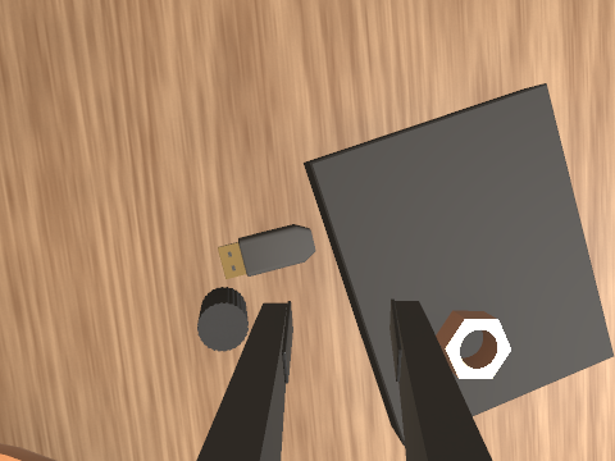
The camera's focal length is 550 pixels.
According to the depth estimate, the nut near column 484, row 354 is 235 millimetres from the camera.
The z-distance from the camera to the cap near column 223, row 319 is 216 millimetres.
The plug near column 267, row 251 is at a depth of 234 millimetres.
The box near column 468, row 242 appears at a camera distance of 234 millimetres.
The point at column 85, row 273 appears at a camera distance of 235 millimetres.
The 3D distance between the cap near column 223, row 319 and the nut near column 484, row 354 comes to 112 millimetres.
